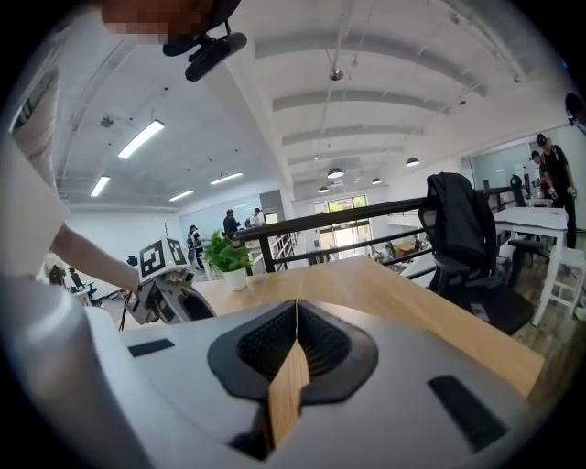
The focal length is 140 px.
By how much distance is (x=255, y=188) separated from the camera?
5.502 m

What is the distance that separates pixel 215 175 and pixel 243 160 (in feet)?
4.507

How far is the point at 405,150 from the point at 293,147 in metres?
5.088

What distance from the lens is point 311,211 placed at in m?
7.016

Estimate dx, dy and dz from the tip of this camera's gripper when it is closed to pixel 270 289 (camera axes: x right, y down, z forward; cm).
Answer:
(-9.6, 17.7, 44.2)

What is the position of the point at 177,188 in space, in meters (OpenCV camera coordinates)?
(-5.274, -2.037, 4.909)

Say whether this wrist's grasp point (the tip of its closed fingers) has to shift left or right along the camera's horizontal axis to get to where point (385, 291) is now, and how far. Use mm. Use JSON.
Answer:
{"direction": "right", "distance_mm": 281}

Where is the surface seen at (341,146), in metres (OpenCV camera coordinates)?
(1.832, -3.455, 4.768)

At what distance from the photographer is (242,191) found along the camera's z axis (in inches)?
216.95

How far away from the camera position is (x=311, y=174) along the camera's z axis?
252.57 inches

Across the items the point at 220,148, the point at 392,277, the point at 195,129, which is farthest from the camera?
the point at 220,148

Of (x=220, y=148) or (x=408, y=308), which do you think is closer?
(x=408, y=308)

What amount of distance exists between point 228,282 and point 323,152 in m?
5.989

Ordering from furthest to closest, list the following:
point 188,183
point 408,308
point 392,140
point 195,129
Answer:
point 188,183, point 392,140, point 195,129, point 408,308

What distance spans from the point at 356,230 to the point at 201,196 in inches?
302.38

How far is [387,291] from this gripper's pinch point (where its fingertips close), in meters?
0.402

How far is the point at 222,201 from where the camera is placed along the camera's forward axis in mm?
5592

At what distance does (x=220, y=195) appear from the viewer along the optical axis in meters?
5.447

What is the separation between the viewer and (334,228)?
6914mm

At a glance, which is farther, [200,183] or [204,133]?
[200,183]

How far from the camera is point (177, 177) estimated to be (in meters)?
4.326

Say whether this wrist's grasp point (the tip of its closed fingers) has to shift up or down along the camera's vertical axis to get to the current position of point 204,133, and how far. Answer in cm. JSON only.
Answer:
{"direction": "up", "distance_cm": 267.3}

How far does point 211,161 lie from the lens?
425.8 centimetres

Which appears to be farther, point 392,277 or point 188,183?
point 188,183

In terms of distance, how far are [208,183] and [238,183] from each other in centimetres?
136.9

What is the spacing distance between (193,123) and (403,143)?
24.515 ft

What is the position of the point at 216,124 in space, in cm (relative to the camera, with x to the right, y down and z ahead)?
(-192.9, -268.8, 259.0)
